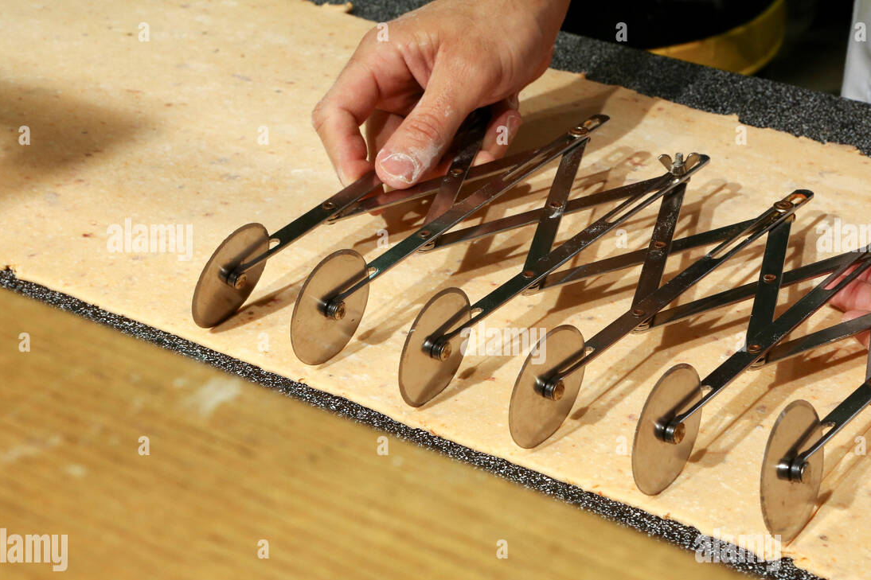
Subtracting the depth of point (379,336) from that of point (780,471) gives -12 cm.
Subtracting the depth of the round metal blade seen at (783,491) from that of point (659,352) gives 11 cm.
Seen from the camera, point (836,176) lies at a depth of 79 cm.
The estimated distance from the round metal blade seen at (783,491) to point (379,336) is 21 cm.
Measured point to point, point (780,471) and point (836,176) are 28 cm apart.
